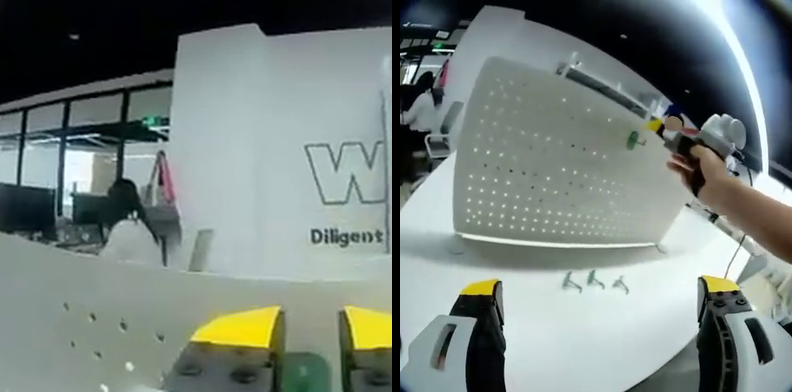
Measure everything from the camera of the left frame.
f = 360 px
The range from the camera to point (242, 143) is 2.72 m.
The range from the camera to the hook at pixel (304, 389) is 0.15 m.
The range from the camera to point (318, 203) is 2.50 m.
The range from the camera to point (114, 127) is 4.27 m.
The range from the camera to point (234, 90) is 2.79 m.
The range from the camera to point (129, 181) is 2.29 m.
